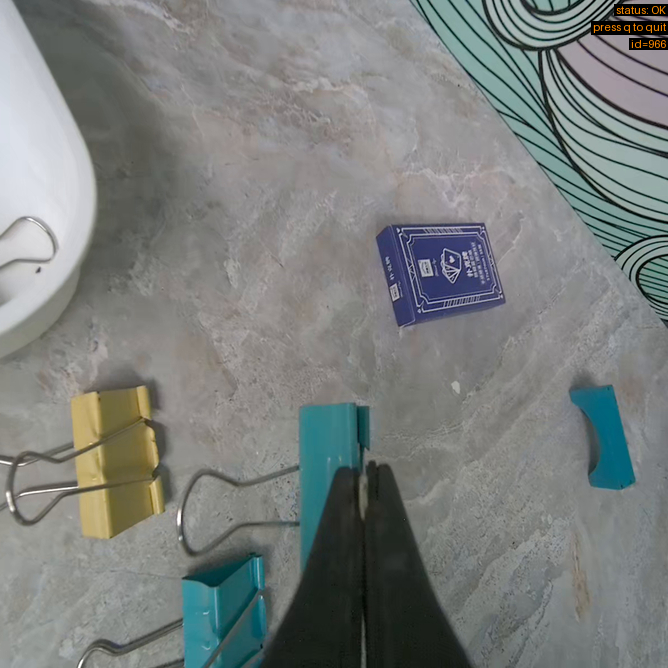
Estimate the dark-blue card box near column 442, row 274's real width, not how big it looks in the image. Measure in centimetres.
6 centimeters or so.
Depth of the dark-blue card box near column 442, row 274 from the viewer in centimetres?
Estimated at 26 centimeters.
